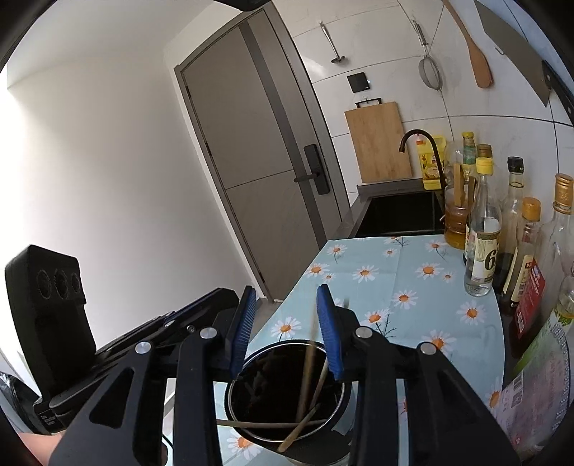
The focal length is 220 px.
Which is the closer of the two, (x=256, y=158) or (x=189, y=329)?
(x=189, y=329)

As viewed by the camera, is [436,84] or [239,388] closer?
[239,388]

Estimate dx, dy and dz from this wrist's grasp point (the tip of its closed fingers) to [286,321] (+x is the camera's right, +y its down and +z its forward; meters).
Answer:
(0.003, 0.138, 0.310)

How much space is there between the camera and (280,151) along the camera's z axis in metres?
1.192

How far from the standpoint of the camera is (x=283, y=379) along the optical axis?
193mm

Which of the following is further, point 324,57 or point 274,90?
point 274,90

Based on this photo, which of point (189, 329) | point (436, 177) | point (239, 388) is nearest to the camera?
point (189, 329)

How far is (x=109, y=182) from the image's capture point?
941mm

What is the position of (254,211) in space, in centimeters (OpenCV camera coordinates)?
(-21.0, -18.4, 151.3)

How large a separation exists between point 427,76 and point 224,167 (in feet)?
4.381

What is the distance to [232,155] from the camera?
136.4 centimetres

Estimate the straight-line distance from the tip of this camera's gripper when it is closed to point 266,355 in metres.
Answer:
0.097

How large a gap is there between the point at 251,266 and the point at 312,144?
1109 mm

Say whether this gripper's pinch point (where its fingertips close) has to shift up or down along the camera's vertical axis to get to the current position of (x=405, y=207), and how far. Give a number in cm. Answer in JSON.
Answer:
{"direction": "up", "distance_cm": 17.5}

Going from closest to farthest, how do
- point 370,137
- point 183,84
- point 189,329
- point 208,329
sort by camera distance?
point 208,329
point 189,329
point 370,137
point 183,84

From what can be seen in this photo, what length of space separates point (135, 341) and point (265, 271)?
1667 mm

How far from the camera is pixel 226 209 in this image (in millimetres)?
1616

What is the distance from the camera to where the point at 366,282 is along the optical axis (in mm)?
465

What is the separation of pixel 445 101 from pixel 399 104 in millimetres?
225

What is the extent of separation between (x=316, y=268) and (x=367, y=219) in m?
0.358

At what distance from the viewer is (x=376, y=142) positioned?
2.885ft

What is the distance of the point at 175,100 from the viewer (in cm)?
127.2

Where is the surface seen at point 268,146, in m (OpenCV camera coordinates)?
(-0.096, -0.534, 1.214)

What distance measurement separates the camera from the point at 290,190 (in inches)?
51.01

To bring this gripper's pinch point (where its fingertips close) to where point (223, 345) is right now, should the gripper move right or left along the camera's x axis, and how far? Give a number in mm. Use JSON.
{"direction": "left", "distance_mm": 24}

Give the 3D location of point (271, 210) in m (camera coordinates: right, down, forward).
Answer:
(-0.089, -0.177, 1.443)

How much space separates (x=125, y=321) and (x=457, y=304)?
1465 millimetres
